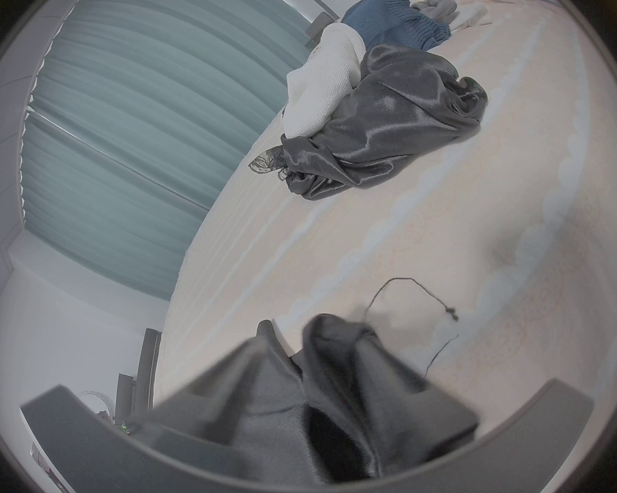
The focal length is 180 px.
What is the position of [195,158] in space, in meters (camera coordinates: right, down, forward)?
(-0.879, -0.695, 1.157)

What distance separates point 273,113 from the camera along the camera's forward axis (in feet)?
3.751

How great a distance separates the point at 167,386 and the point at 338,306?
0.764 meters

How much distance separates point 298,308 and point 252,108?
1.480 meters

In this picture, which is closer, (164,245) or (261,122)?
(261,122)

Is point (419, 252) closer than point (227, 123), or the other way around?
point (419, 252)

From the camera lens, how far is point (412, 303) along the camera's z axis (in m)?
0.088

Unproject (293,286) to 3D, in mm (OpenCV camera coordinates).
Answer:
(-14, 38, 165)

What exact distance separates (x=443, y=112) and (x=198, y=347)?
1.582ft

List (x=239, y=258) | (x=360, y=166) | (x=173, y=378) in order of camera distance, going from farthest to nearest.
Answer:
(x=173, y=378)
(x=239, y=258)
(x=360, y=166)

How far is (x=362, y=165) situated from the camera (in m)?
0.141

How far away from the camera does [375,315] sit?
10.0 centimetres

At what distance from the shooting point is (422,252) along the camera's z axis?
0.095 m

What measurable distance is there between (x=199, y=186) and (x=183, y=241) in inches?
24.69

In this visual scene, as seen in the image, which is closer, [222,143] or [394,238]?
[394,238]

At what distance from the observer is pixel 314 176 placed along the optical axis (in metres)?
0.186

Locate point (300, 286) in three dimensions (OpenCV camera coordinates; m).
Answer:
(-0.007, 0.036, 0.159)

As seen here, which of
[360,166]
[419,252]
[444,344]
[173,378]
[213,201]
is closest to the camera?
[444,344]

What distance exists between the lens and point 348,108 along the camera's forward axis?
0.436 ft

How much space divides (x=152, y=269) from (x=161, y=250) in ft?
1.152

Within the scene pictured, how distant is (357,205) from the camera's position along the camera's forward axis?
149mm

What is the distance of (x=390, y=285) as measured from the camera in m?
0.102
